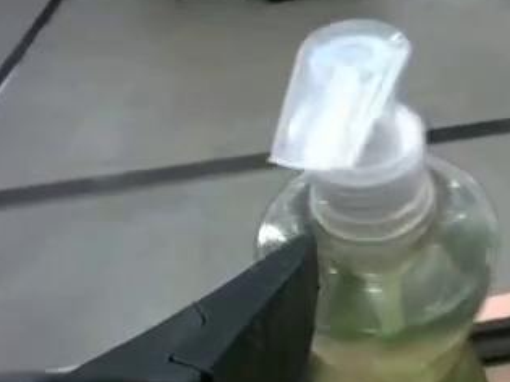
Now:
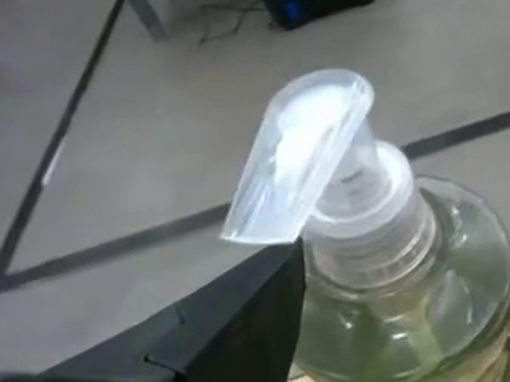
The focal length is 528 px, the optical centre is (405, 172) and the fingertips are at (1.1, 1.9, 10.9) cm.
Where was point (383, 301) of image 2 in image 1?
[366, 257]
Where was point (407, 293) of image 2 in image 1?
[391, 255]
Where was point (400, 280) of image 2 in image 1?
[388, 241]
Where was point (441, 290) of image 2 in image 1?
[424, 260]
